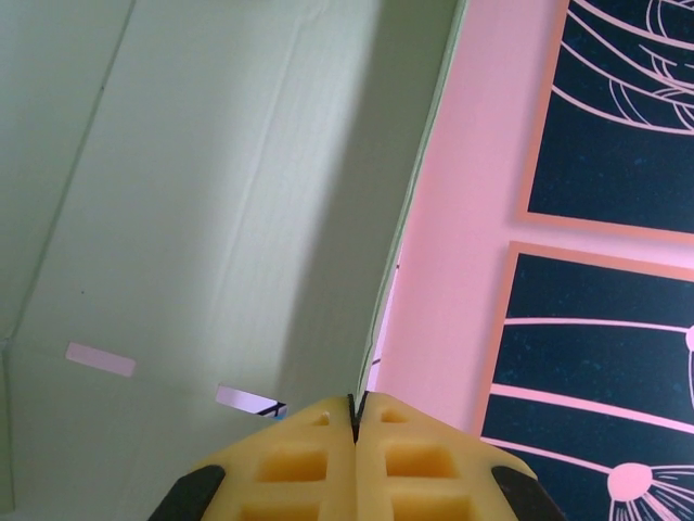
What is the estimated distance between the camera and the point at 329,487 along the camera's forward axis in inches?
2.35

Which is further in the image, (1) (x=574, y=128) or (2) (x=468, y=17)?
(2) (x=468, y=17)

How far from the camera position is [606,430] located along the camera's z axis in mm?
403

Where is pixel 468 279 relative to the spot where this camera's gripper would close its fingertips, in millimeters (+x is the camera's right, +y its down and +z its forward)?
(129, -19, 365)

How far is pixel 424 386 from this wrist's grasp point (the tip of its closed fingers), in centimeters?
39.8

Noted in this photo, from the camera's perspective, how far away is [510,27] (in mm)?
456

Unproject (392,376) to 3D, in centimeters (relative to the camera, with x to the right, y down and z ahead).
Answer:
(5.1, 12.5, 48.2)

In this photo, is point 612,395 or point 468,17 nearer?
point 612,395

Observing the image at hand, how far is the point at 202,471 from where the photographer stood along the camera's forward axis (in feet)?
0.207

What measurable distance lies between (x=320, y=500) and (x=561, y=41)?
1.682 feet

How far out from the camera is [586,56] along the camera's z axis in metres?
0.428

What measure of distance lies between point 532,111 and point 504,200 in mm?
96

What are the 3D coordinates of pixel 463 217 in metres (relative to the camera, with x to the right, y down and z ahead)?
(0.127, -0.051, 0.463)

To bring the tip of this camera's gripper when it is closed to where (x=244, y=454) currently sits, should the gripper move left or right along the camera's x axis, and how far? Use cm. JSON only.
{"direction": "left", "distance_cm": 1.8}

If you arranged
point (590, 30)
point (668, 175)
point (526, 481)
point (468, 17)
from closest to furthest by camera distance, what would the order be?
point (526, 481)
point (668, 175)
point (590, 30)
point (468, 17)

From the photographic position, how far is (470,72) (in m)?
0.468

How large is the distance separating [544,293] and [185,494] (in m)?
0.434

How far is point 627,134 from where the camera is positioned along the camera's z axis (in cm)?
41.0

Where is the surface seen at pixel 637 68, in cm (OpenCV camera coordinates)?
(28.1, -19.0, 41.0)

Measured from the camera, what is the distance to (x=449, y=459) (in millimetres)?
68

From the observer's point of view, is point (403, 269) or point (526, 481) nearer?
point (526, 481)

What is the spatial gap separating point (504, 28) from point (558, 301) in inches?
11.62

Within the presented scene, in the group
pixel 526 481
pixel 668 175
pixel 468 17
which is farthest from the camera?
pixel 468 17

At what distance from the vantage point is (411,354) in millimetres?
476

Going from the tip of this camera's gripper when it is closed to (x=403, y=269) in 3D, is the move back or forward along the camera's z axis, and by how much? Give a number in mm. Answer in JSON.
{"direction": "forward", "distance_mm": 390}

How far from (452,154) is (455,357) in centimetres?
22.1

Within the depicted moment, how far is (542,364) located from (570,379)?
28mm
